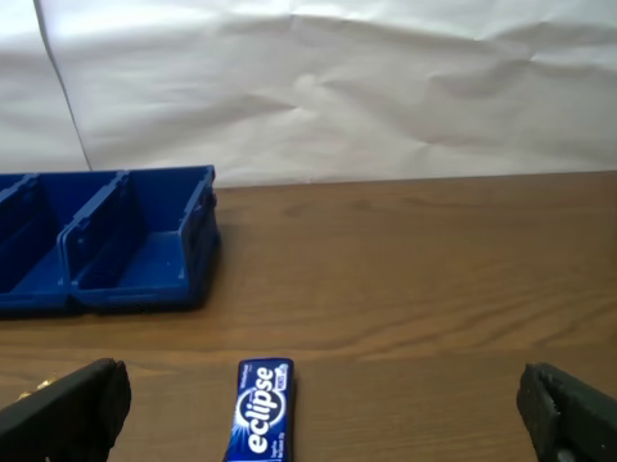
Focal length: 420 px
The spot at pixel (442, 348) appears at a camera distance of 331 mm.
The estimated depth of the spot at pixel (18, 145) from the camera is 585 mm.
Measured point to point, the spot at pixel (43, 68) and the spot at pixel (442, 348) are 562 mm apart.
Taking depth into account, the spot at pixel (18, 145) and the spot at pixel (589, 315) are 703 mm apart.
